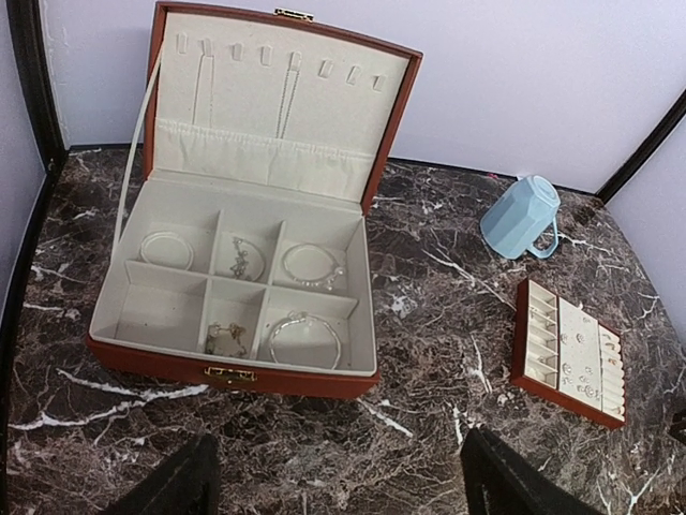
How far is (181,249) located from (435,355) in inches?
11.27

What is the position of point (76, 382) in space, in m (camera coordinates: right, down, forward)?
(-0.222, 0.106, 0.252)

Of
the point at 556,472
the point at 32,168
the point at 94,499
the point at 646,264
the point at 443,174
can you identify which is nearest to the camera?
the point at 94,499

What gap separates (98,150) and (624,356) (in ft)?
2.783

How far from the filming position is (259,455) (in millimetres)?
269

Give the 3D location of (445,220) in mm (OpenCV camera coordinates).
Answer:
(158, -55, 505)

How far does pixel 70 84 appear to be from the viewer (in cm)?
34.3

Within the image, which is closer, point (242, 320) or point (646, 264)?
point (242, 320)

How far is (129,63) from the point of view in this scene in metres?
0.354

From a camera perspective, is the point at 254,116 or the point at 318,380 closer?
the point at 318,380

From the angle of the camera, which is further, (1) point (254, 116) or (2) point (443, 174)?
(2) point (443, 174)

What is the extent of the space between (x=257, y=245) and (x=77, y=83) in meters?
0.319

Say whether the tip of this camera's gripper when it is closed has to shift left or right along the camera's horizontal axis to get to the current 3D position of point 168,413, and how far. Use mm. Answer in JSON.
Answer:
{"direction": "left", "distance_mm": 140}

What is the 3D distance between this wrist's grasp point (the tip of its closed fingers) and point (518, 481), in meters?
0.048

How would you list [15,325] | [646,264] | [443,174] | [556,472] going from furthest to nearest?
[646,264], [443,174], [556,472], [15,325]

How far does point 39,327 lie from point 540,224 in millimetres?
597

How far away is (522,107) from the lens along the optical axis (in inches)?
21.06

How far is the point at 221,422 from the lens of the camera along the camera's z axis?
276 millimetres

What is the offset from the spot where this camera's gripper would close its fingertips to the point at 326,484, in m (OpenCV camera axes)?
(-0.009, 0.133, 0.176)

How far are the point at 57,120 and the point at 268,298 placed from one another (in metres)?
0.387

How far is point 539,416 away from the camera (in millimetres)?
359

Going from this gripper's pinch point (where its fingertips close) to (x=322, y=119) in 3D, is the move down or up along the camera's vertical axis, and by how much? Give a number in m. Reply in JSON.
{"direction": "up", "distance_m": 0.183}

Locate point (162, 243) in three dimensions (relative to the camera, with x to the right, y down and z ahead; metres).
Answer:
(-0.177, -0.017, 0.351)

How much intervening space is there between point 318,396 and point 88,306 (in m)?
0.232

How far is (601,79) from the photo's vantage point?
49.7 centimetres

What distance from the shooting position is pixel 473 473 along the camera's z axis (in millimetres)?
89

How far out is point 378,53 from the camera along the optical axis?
28.6 centimetres
